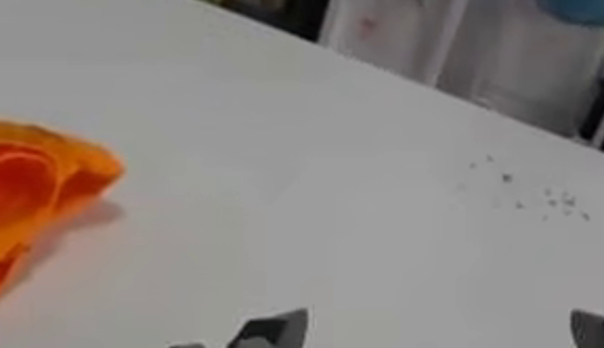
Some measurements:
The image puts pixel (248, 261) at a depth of 36.6 cm.
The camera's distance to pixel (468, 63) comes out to 195.3 cm.
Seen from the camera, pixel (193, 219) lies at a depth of 38.4 cm.
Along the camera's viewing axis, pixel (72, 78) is 48.8 cm out.
